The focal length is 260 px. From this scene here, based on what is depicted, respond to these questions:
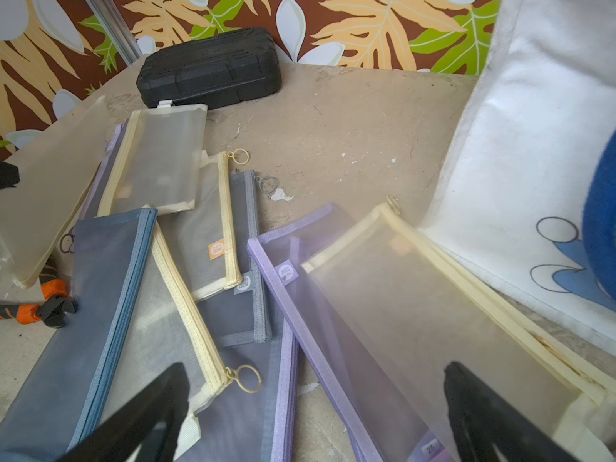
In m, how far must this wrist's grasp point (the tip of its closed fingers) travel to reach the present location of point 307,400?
0.152

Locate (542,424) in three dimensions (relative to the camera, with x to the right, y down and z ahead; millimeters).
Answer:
(160, 123, 172)

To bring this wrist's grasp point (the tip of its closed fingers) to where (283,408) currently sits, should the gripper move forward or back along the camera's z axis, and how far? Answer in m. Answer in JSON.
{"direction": "forward", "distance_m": 0.109}

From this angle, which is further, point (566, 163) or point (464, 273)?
point (464, 273)

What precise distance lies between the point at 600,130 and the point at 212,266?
0.303m

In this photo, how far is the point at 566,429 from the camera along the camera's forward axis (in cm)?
16.9

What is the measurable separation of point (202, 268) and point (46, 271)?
0.712 ft

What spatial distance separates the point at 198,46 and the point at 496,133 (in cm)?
52.9

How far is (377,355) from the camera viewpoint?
0.682ft

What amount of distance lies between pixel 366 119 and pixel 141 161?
345 millimetres

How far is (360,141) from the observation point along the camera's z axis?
388 millimetres

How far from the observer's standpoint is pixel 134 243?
28.1 centimetres

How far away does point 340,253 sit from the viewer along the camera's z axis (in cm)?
25.2

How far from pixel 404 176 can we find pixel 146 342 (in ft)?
1.106

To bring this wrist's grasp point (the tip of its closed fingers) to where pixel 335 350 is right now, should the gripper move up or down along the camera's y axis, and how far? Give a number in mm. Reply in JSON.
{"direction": "down", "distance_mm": 45}

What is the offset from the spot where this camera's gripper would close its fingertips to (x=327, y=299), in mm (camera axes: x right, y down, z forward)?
(14, 7, 137)

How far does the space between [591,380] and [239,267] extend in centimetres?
30.4

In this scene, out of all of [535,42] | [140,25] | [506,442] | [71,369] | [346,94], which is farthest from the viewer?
[140,25]

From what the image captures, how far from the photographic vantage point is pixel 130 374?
243 mm

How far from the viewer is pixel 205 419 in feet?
0.694

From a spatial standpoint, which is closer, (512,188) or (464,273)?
(512,188)

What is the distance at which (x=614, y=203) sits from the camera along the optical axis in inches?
5.00

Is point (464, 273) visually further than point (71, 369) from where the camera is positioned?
No

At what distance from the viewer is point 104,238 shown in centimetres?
30.6

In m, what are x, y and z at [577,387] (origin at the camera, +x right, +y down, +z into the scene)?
(0.195, 0.106, 0.182)

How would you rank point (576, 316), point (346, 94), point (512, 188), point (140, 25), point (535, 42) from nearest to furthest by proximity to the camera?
1. point (535, 42)
2. point (512, 188)
3. point (576, 316)
4. point (346, 94)
5. point (140, 25)

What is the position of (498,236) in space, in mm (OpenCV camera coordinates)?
(161, 4, 215)
